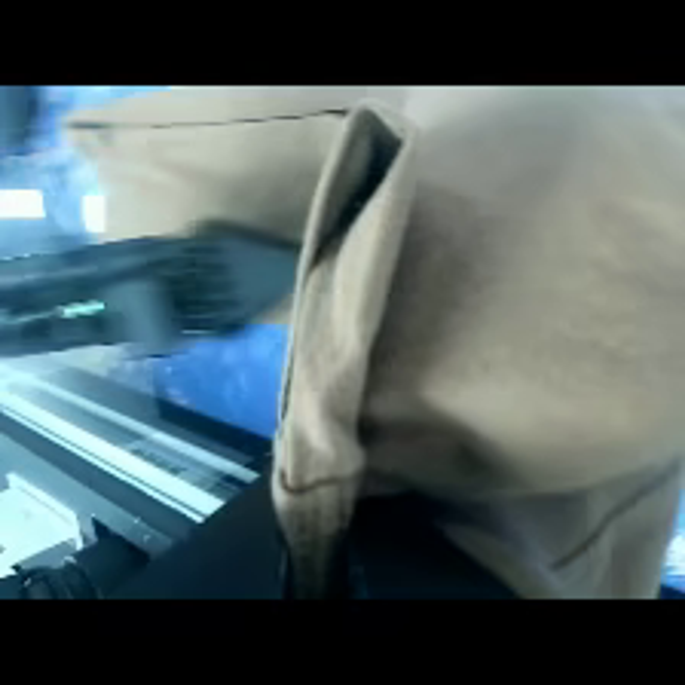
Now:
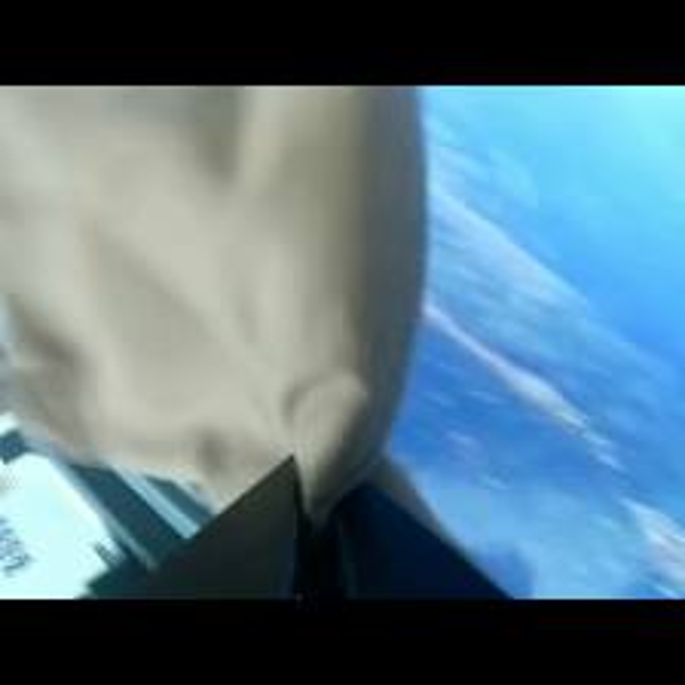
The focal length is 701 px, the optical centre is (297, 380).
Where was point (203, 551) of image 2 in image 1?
on the gripper
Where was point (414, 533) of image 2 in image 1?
on the gripper
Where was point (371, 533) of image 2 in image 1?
on the gripper
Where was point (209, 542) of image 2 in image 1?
on the gripper
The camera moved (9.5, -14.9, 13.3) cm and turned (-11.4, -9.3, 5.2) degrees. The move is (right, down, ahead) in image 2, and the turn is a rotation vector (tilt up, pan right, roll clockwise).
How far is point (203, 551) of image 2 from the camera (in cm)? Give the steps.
In image 1: it moves with the camera, so can't triangulate
Estimated depth: about 10.9 cm
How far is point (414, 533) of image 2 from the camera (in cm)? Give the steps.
In image 1: it moves with the camera, so can't triangulate
Estimated depth: about 12.0 cm
